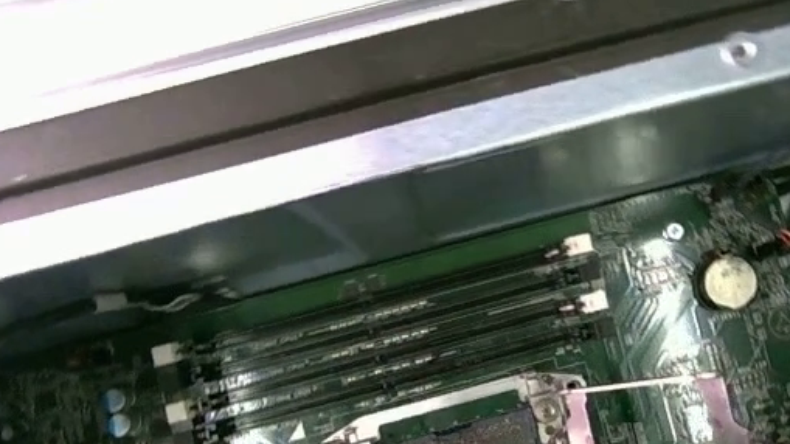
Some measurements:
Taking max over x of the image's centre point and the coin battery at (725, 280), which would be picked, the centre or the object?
the object

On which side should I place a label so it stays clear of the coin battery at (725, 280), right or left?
left

